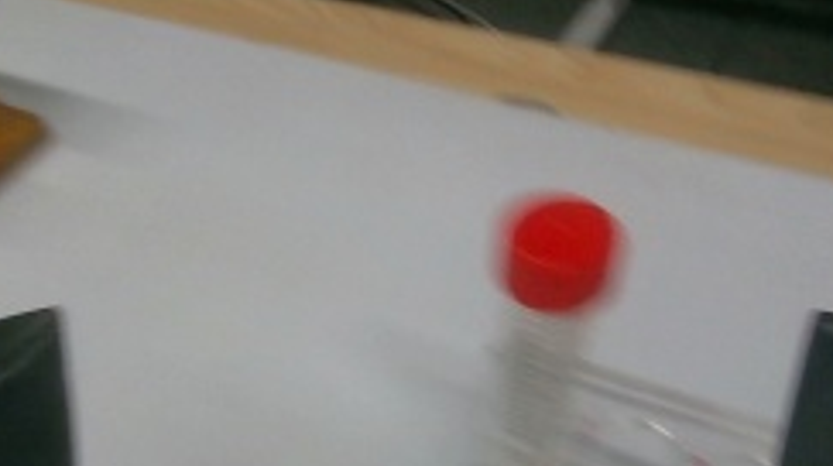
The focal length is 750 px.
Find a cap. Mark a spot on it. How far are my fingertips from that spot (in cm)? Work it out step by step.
Where the fingertips would meet: pixel (407, 354), depth ≈ 11.2 cm
Cap: pixel (563, 231), depth ≈ 12.9 cm
Ahead = object depth − fingertip depth = 12.9 − 11.2 = 1.7 cm
Right of the fingertips ≈ 2.8 cm
Down from the fingertips ≈ -2.0 cm
Distance = √(ahead² + right² + down²) = √(1.7² + 2.8² + (-2.0)²) = 3.8 cm
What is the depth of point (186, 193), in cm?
33.9
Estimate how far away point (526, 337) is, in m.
0.139
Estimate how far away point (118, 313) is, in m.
0.292
